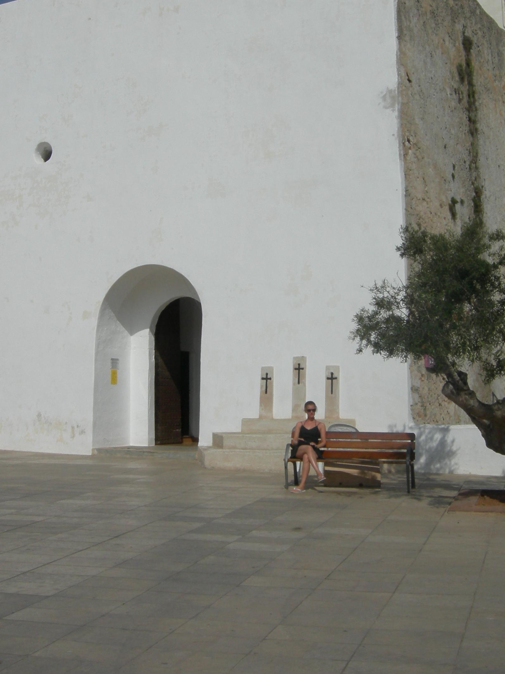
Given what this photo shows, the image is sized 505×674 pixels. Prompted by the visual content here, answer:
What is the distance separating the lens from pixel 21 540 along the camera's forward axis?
27.0 ft

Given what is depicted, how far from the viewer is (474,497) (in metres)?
10.1

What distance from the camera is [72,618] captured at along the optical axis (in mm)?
5835

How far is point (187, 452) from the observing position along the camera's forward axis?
16.0 meters

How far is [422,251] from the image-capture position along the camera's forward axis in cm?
1002

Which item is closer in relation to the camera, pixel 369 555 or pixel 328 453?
pixel 369 555

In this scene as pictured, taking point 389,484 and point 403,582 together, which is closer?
point 403,582

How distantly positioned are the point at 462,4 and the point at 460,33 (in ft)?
2.09

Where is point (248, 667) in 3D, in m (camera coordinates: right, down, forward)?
(-0.02, 1.66, 4.88)

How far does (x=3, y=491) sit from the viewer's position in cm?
1134

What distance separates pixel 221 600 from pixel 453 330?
4221 millimetres

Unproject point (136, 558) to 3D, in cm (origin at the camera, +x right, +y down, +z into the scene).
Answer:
(-90, 173, 751)

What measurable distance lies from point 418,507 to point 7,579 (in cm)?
476

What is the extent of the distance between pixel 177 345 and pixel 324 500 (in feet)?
26.9

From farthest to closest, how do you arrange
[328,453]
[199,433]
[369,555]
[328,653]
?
1. [199,433]
2. [328,453]
3. [369,555]
4. [328,653]

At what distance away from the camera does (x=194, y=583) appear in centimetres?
668

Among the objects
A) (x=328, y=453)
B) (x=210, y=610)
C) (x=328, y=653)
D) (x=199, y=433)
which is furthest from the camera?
(x=199, y=433)

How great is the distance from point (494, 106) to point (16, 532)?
13780mm

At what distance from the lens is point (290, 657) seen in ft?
16.5

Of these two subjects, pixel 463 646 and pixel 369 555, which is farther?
pixel 369 555

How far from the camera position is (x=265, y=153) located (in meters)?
15.1

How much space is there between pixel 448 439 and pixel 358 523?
4.51 meters

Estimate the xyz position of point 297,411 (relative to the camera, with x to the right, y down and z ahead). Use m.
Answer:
(0.69, 1.13, 14.46)
